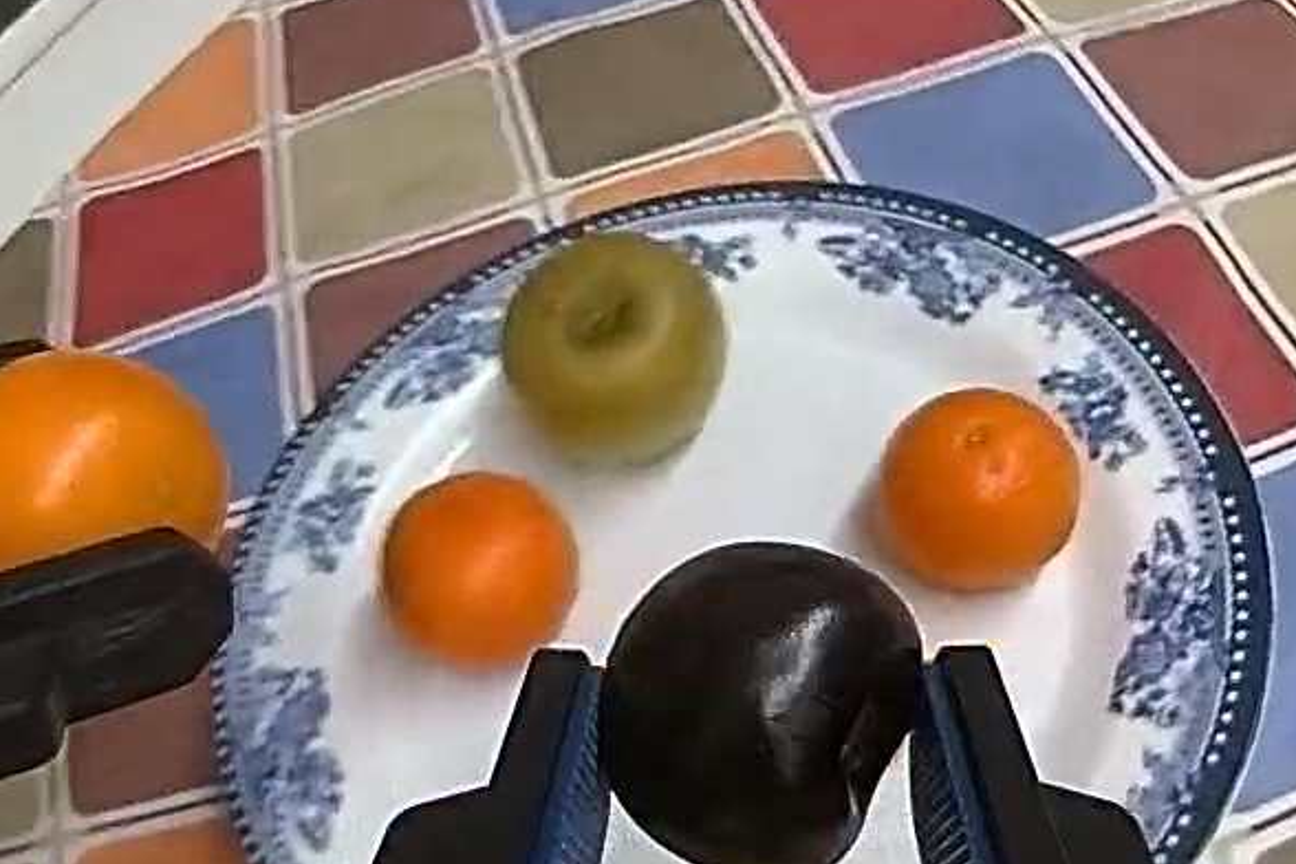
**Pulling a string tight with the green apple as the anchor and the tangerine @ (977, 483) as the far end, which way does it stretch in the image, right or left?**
right

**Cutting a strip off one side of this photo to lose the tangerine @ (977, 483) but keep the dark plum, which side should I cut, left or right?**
right

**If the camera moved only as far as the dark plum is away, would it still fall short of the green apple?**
yes

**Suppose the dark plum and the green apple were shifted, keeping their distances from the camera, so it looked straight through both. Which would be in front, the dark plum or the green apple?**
the dark plum

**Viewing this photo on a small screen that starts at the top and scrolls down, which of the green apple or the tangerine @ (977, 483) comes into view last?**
the tangerine

